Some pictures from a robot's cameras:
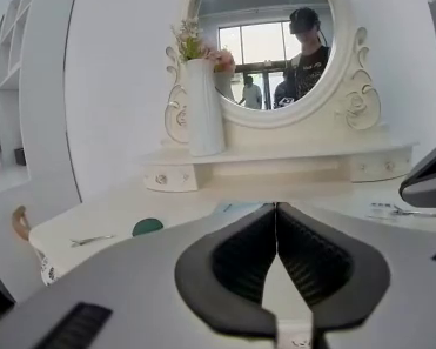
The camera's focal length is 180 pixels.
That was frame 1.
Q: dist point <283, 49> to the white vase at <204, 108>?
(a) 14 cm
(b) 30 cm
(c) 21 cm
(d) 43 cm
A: b
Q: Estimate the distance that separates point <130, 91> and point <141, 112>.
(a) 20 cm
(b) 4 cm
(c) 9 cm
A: c
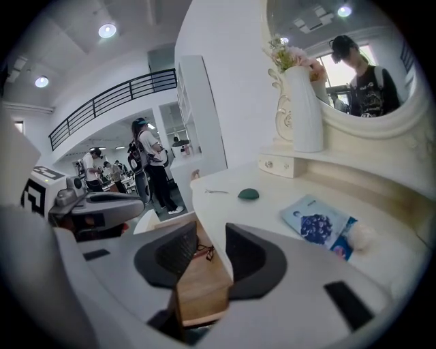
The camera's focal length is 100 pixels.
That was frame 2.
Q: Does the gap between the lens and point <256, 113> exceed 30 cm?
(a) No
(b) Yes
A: b
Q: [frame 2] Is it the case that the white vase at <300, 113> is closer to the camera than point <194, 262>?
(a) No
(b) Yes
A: b
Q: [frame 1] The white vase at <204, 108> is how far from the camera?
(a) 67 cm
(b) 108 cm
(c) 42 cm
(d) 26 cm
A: c
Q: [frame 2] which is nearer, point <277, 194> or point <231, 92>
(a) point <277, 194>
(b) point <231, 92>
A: a
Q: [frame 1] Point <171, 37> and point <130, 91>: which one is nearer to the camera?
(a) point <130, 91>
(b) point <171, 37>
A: b
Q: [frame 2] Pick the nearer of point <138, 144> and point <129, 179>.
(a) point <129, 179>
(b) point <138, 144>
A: b
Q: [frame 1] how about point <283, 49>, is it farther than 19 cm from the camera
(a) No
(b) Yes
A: b
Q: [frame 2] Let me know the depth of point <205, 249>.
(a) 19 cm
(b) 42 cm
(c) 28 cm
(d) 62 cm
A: c
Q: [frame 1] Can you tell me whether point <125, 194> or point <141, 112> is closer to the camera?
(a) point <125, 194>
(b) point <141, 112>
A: a
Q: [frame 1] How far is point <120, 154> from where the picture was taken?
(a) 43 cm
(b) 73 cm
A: b
